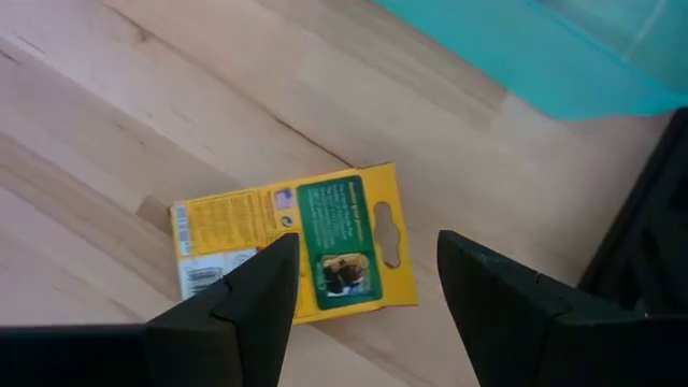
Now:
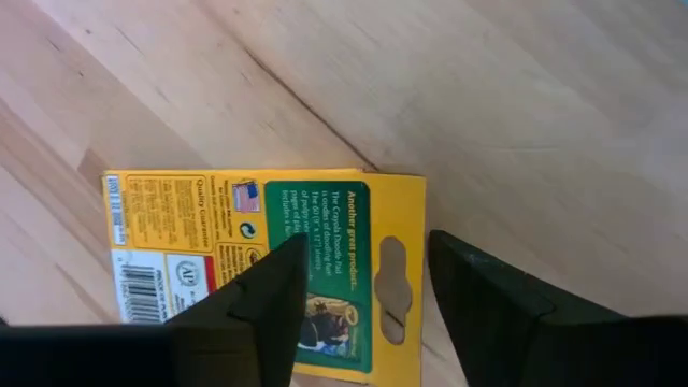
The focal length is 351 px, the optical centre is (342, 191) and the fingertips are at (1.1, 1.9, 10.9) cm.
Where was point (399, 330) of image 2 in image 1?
[395, 257]
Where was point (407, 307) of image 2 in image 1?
[398, 241]
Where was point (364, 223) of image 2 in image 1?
[362, 199]
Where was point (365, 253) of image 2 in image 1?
[365, 217]
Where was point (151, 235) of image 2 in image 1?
[212, 242]
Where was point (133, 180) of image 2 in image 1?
[197, 204]
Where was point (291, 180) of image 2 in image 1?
[313, 182]
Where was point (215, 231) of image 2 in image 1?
[263, 227]
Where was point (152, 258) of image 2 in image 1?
[213, 259]
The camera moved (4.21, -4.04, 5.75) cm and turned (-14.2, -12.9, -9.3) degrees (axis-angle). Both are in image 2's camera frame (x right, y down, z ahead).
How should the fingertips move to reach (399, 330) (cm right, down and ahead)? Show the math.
Match in image 1: (395, 257)
Lens distortion: small
Corrected for the turn = (395, 257) rotated by (14.2, 12.9, 9.3) degrees = (473, 185)
Disparity in y = 185 - 330 = -145 px
Pixels from centre = 185 - 191 = -6 px
Depth = (focal length * move down - pixels from centre * move ahead) / disparity = (351 * (-4.04) - (-6) * 5.75) / (-145) = (-1418.04 - (-34.5)) / (-145) = -1383.54 / (-145) = 9.5 cm
Right of the camera = (x - centre x) * depth / focal length = (399 - 342) * 9.5 / 351 = 1.5 cm
Down from the camera = (y - centre y) * depth / focal length = (330 - 191) * 9.5 / 351 = 3.8 cm
Offset = (right, down, depth) - fingertips = (1.5, 3.8, 9.5) - (1.1, 1.9, 10.9) = (0.4, 1.9, -1.4) cm
If I closed now, would that point be between the fingertips? maybe
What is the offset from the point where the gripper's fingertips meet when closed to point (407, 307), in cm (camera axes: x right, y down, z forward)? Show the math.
Match in image 1: (398, 241)
Lens distortion: small
Corrected for the turn = (398, 241) rotated by (14.2, 12.9, 9.3) degrees = (480, 170)
Disparity in y = 170 - 307 = -137 px
Pixels from centre = 170 - 191 = -21 px
Depth = (focal length * move down - pixels from centre * move ahead) / disparity = (351 * (-4.04) - (-21) * 5.75) / (-137) = (-1418.04 - (-120.75)) / (-137) = -1297.29 / (-137) = 9.5 cm
Right of the camera = (x - centre x) * depth / focal length = (407 - 342) * 9.5 / 351 = 1.8 cm
Down from the camera = (y - centre y) * depth / focal length = (307 - 191) * 9.5 / 351 = 3.1 cm
Offset = (right, down, depth) - fingertips = (1.8, 3.1, 9.5) - (1.1, 1.9, 10.9) = (0.7, 1.2, -1.4) cm
If I closed now, would that point be between the fingertips? yes
